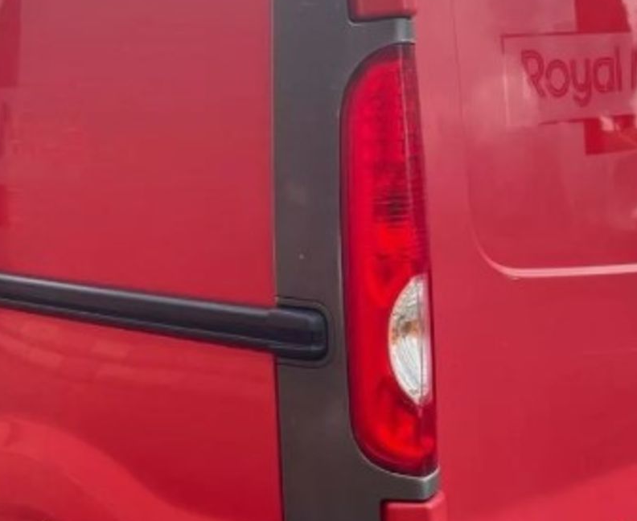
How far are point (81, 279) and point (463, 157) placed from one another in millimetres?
719

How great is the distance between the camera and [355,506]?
1994mm

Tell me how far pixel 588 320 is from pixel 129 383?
77 centimetres

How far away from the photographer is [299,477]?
2038 millimetres

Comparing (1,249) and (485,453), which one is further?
(1,249)

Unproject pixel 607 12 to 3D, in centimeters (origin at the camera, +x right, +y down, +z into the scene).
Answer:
(46, -40, 226)

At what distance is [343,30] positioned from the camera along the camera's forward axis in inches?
76.2

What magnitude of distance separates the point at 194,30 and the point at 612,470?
3.37ft

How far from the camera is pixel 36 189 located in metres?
2.42

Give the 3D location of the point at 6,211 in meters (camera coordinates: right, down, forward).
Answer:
(-0.59, -0.09, 2.49)

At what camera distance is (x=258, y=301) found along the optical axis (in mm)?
2060

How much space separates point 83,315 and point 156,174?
314 mm

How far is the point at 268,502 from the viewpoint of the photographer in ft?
6.84

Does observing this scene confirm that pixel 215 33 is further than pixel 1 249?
No

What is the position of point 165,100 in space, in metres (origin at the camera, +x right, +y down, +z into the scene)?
(-0.25, -0.26, 2.18)

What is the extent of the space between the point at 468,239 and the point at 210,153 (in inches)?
16.6

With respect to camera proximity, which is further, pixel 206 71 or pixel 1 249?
pixel 1 249

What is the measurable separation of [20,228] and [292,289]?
0.70 metres

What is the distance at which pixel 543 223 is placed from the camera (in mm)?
2179

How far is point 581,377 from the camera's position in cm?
226

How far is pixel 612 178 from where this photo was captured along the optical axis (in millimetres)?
2273
